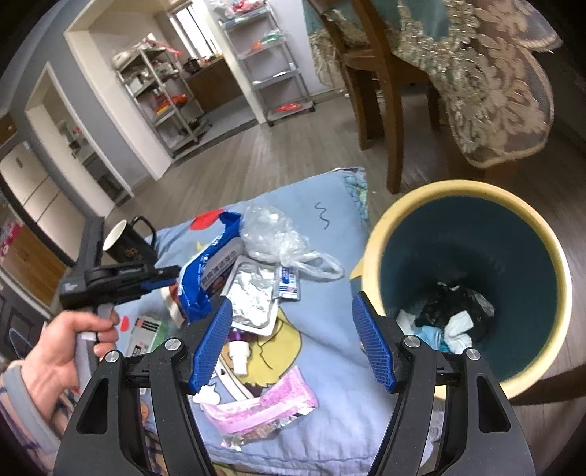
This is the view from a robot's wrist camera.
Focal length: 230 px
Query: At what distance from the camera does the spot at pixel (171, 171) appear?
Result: about 180.2 cm
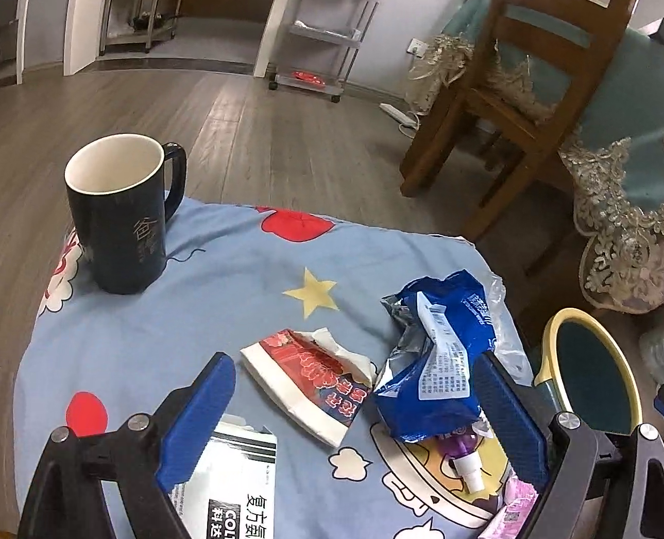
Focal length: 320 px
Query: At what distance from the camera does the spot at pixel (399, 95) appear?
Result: about 157.8 cm
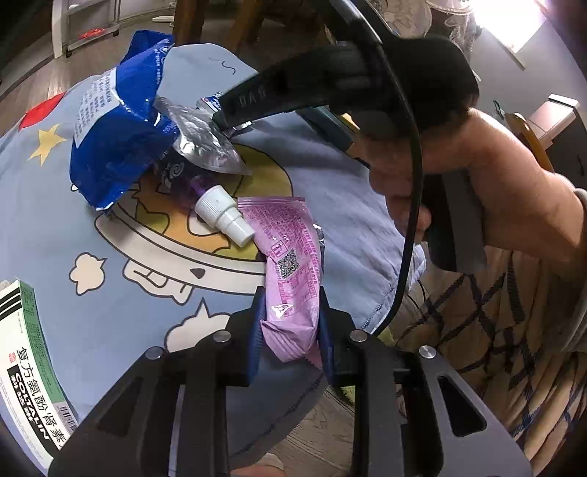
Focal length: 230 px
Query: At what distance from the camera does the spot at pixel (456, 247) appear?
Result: about 10.4 cm
